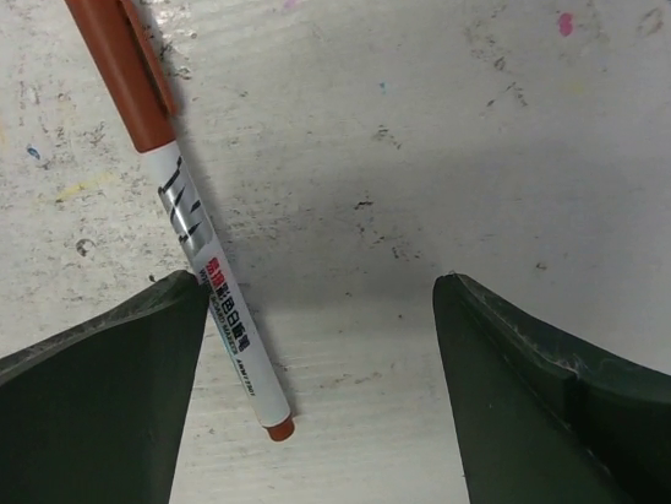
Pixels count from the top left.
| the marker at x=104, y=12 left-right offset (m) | 0.053 left |
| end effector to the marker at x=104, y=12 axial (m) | 0.041 |
